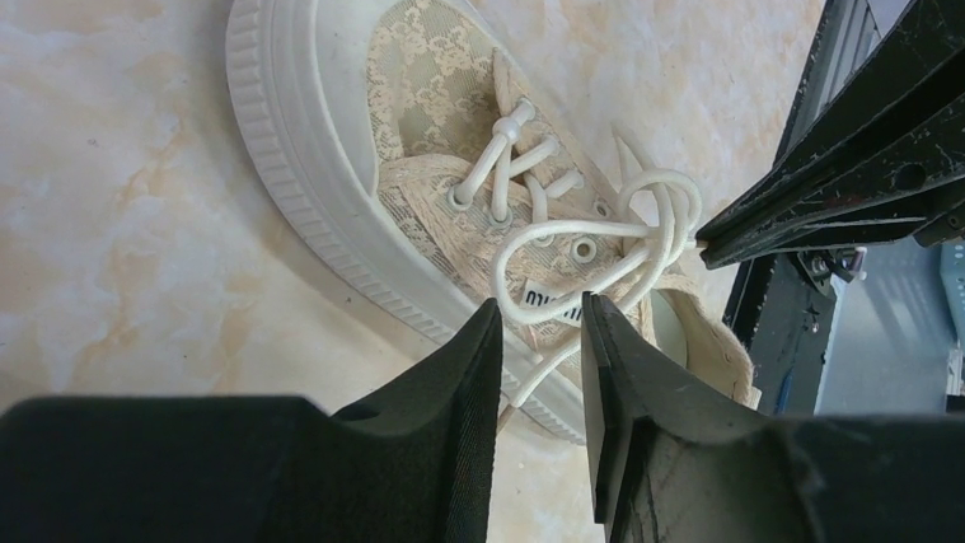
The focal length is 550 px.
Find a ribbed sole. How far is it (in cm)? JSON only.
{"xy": [267, 148], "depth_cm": 16.7}
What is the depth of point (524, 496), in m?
0.254
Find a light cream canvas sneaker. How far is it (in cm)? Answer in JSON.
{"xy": [439, 190], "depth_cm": 17.8}
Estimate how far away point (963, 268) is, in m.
0.747
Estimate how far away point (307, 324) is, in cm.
19.2
